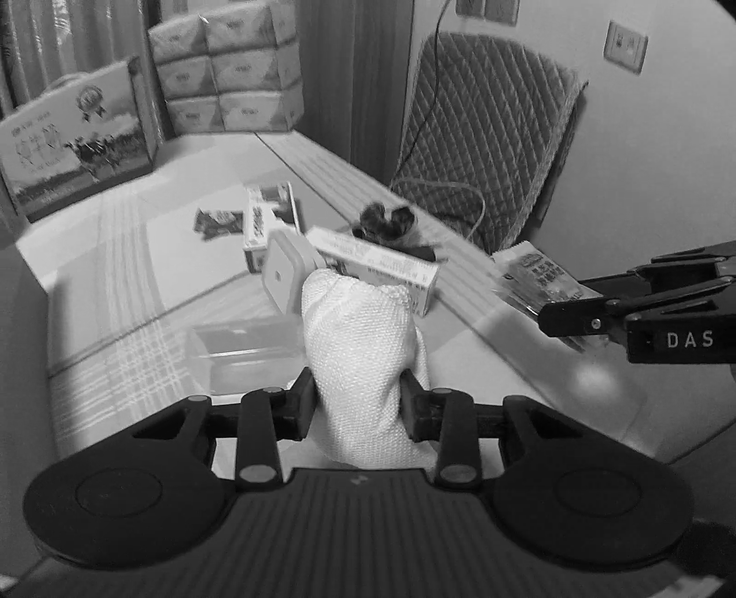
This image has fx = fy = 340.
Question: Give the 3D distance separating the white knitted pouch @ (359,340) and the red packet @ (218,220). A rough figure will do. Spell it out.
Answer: Thirty centimetres

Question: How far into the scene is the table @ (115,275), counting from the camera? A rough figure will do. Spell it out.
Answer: Thirty-two centimetres

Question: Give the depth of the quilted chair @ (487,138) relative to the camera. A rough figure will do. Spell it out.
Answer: Sixty-nine centimetres

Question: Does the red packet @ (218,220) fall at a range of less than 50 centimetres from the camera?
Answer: Yes

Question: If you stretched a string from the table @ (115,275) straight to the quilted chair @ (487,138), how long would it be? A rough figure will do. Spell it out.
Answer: Seventy-six centimetres

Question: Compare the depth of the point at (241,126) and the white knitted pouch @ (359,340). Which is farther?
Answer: The point at (241,126)

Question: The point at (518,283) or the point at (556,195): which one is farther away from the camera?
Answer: The point at (556,195)

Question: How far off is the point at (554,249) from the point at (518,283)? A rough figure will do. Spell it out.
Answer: Seventy-three centimetres

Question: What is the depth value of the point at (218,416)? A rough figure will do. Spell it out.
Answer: Eight centimetres

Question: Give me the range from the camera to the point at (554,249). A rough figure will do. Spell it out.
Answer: Seventy-seven centimetres

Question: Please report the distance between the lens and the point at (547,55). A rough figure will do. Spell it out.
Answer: Fifty-two centimetres

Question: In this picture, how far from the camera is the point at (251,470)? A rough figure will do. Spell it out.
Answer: Six centimetres

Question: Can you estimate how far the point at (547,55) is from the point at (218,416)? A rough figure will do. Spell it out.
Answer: Eighty-two centimetres

